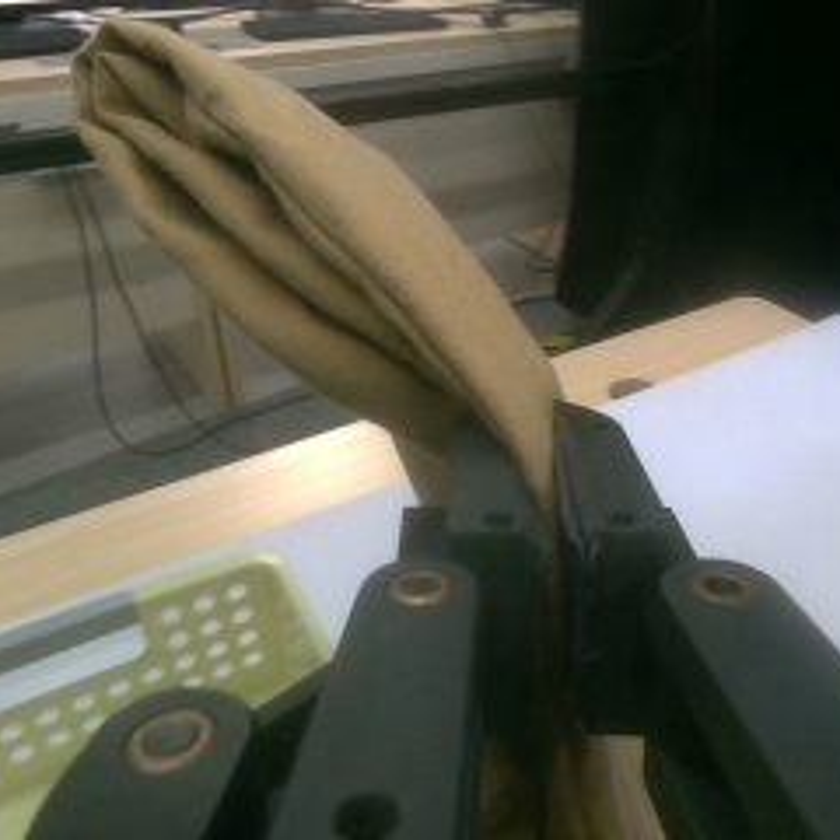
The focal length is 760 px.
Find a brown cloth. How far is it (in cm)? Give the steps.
Location: (281, 211)
Edge pixels: (95, 40), (551, 464)
Span in pixels = sqrt((551 - 95)^2 + (464 - 40)^2) = 623 px
Physical span: about 8.8 cm
Distance from the camera = focal length * physical span / span in pixels = 760 * 8.8 / 623 = 10.7 cm
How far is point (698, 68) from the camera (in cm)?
138.2
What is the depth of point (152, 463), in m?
1.517
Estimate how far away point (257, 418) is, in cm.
168.2
